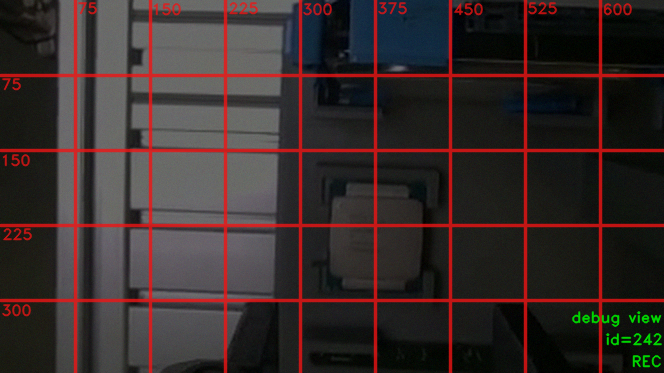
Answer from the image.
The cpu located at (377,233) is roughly 4 cm across.
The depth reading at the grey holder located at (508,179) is 33 cm.
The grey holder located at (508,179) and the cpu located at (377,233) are 7 cm apart.
